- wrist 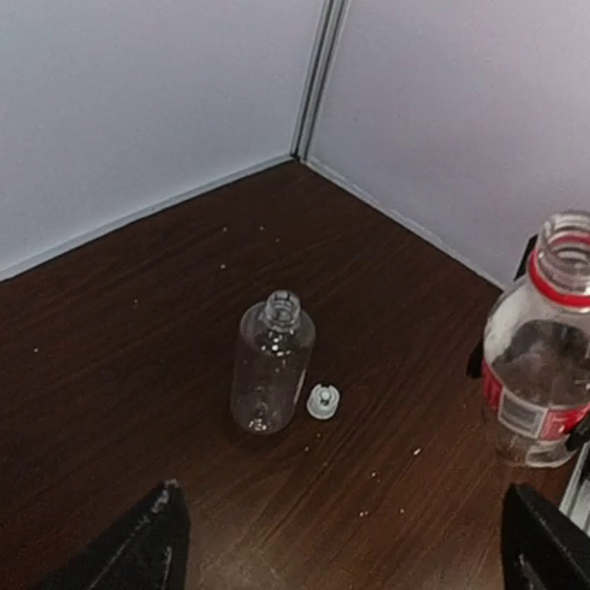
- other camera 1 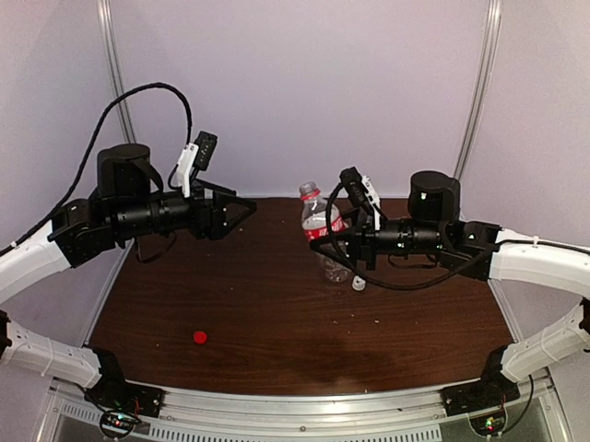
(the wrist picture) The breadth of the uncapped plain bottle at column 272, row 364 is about 6.6 cm.
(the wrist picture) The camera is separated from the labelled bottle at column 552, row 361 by 15.3 cm.
